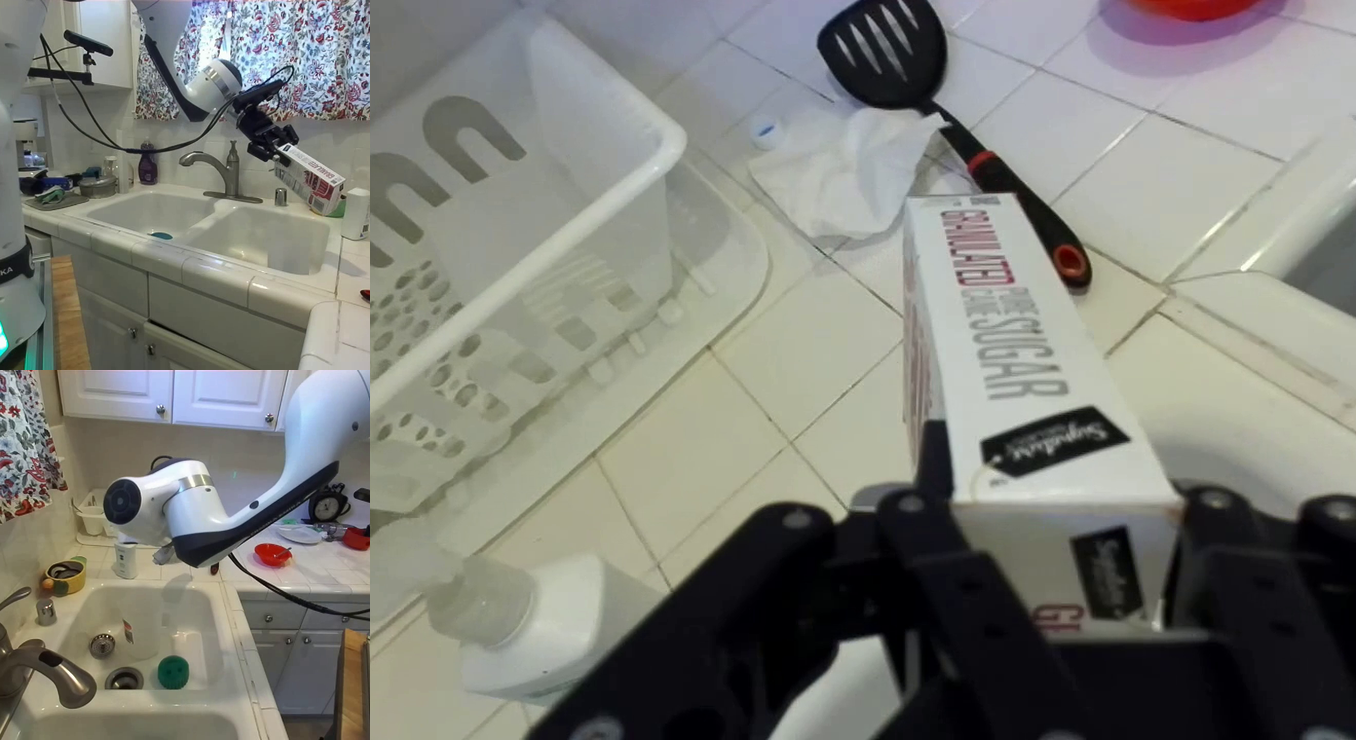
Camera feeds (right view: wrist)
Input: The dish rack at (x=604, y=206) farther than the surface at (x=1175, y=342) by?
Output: 2.9 inches
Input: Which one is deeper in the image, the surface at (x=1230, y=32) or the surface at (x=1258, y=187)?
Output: the surface at (x=1230, y=32)
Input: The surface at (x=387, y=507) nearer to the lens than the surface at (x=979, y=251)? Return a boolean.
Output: false
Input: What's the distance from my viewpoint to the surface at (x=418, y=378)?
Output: 19.3 inches
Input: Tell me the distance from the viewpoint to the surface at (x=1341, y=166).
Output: 17.1 inches
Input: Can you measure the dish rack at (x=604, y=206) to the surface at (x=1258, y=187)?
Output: 16.1 inches
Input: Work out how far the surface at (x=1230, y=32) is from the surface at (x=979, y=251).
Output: 17.7 inches
